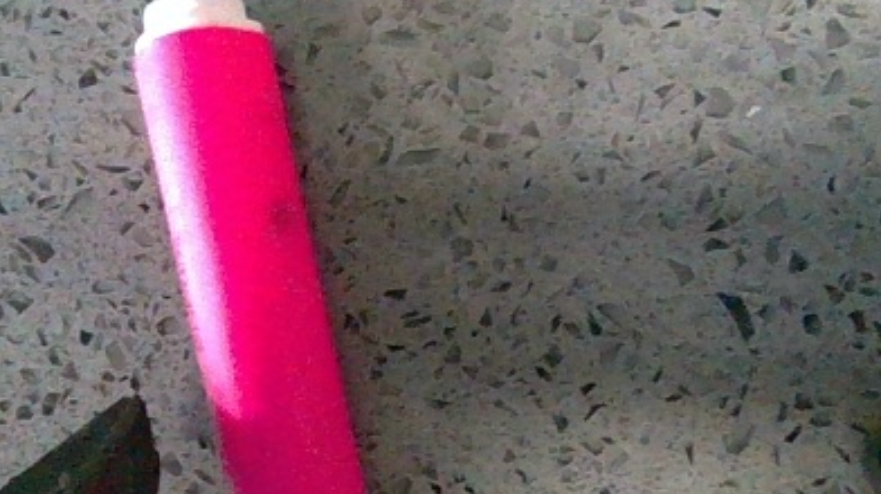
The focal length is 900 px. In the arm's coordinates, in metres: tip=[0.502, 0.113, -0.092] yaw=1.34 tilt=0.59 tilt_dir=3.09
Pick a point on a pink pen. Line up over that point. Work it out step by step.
Pink pen: pixel (210, 90)
Going straight down, the gripper lands at: (504, 422)
Gap right in the picture ~ -0.031 m
Gap up in the picture ~ 0.037 m
Picture right, in the arm's axes = (cos(yaw), sin(yaw)) = (cos(1.34), sin(1.34)) = (0.229, 0.973)
Picture up, in the arm's axes = (-sin(yaw), cos(yaw)) = (-0.973, 0.229)
Move = gap right * picture right + gap up * picture up = -0.031 * (0.229, 0.973) + 0.037 * (-0.973, 0.229) = (-0.043, -0.022) m
Target = tip + move = (0.502, 0.113) + (-0.043, -0.022) = (0.459, 0.091) m
Length of the move = sqrt((-0.043)**2 + (-0.022)**2) = 0.048 m
Already lined up (within 0.02 m)? 0.048 >= 0.02, so no
